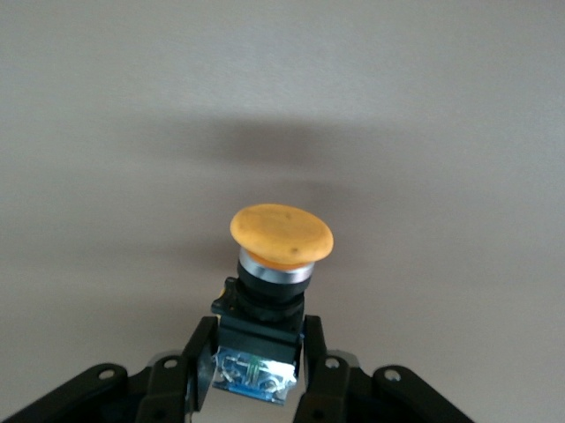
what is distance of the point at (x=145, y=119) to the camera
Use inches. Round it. around 10 in
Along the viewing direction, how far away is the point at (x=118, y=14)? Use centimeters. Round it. around 23 cm
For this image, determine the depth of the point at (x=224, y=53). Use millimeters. around 240 mm
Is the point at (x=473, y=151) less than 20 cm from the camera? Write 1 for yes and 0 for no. 0
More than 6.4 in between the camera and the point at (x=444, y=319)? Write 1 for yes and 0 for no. 1
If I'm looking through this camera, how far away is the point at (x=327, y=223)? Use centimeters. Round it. around 28 cm
